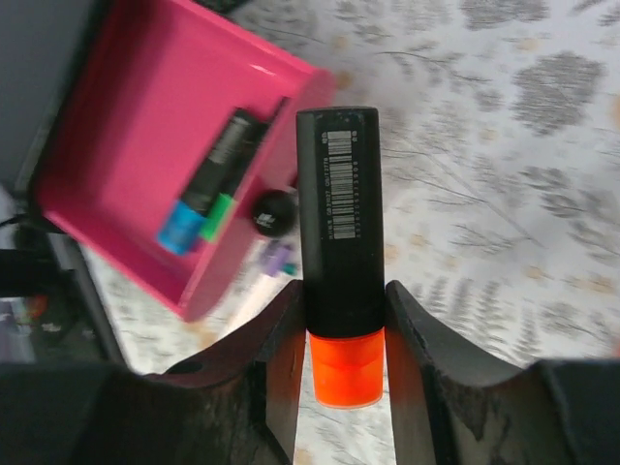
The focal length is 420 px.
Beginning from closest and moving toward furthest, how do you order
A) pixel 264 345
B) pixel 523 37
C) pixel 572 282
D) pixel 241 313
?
1. pixel 264 345
2. pixel 572 282
3. pixel 523 37
4. pixel 241 313

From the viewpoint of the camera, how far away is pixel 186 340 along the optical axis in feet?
1.476

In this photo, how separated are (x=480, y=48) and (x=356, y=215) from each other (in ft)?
0.871

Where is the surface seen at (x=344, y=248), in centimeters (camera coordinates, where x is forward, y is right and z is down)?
(12.9, 1.1, 0.5)

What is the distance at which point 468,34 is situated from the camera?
324 mm

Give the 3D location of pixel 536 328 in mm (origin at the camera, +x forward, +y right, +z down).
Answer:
(274, 156, 67)

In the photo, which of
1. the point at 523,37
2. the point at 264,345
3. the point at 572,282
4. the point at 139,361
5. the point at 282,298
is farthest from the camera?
the point at 139,361

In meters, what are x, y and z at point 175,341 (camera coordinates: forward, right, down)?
(0.458, -0.142, 0.116)

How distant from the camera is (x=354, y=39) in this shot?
1.252 feet

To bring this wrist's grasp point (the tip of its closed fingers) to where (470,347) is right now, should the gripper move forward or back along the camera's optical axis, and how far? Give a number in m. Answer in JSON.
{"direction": "back", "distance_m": 0.066}

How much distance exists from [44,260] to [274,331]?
1.949 ft

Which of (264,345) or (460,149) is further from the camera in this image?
(460,149)

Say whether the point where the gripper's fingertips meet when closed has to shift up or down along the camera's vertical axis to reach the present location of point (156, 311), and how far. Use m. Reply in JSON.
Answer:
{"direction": "down", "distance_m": 0.068}

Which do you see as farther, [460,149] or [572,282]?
[460,149]

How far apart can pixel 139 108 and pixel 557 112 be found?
11.77 inches

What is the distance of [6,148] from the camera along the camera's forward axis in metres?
0.291

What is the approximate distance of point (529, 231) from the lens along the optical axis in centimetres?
28.4

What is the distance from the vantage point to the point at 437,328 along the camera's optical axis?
94 mm

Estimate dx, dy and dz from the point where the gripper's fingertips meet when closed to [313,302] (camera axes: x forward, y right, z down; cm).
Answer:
(-1.3, -1.2, 0.3)

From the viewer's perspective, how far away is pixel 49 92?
0.278 metres

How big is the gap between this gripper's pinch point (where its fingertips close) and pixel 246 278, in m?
0.277

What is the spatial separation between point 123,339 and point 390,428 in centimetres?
33.5

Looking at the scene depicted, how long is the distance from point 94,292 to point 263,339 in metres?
0.520

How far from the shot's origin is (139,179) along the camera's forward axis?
0.316 metres

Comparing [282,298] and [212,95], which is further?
[212,95]

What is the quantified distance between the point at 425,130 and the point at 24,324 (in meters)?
0.597

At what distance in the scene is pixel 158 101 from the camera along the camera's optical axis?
309 millimetres
